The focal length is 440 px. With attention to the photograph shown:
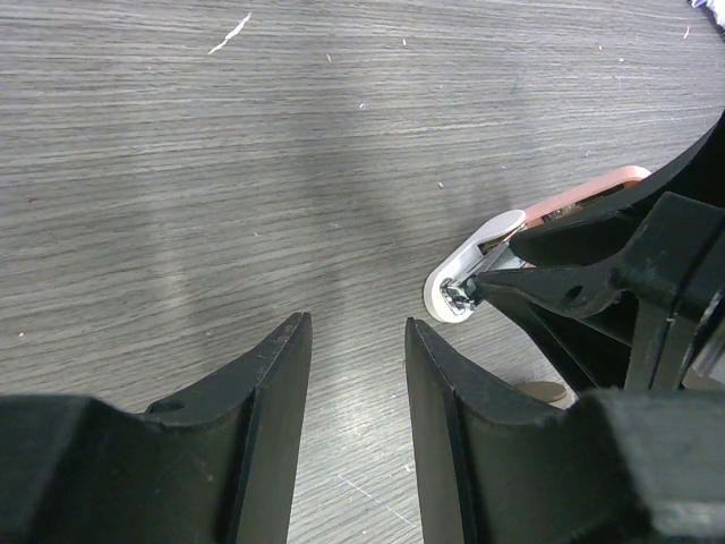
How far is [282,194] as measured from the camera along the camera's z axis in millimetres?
183

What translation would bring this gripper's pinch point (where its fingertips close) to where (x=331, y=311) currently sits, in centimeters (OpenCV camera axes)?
(-1.1, -0.1, 4.2)

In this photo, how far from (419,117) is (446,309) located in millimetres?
94

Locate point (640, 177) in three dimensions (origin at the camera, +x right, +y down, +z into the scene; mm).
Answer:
(114, -40, 180)

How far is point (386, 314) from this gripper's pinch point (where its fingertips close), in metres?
0.056

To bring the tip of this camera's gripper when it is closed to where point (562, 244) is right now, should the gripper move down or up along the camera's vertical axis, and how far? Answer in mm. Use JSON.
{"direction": "up", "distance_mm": 28}

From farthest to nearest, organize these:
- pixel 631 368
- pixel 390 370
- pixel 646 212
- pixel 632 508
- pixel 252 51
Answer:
pixel 390 370, pixel 252 51, pixel 646 212, pixel 631 368, pixel 632 508

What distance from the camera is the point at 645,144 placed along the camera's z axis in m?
0.300

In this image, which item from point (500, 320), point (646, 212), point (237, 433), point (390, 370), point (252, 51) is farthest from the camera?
point (500, 320)

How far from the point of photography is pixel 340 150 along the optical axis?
196 millimetres

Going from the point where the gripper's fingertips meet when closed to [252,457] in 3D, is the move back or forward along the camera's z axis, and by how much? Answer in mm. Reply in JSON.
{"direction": "back", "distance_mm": 79}

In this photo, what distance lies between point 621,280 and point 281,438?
0.249 feet

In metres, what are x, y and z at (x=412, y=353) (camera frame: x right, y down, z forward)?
(0.014, 0.022, 0.124)

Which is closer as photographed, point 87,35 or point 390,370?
point 87,35

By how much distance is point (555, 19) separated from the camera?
0.263m

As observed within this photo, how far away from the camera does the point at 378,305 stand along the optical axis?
0.202 meters

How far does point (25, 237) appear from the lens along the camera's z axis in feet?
0.470

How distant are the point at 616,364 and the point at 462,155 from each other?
0.417 feet

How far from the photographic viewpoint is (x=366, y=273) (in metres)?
0.200

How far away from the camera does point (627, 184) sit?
185mm

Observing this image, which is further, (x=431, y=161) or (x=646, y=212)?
(x=431, y=161)

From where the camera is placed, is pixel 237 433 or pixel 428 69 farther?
pixel 428 69

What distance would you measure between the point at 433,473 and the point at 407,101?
0.174m

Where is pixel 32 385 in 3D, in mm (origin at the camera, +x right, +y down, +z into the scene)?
(-108, 36, 143)

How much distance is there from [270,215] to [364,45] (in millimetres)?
93

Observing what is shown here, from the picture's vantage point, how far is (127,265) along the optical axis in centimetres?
15.7

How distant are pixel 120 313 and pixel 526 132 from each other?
0.726ft
